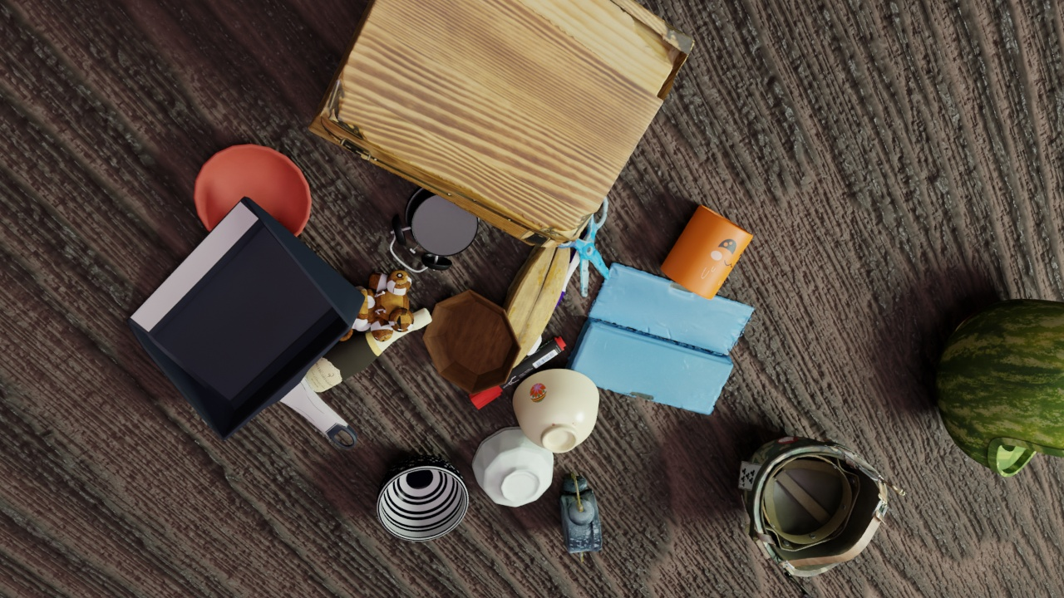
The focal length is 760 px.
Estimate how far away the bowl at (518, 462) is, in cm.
105.9
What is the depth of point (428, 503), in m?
0.999
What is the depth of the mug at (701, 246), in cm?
98.7
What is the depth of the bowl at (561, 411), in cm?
101.1
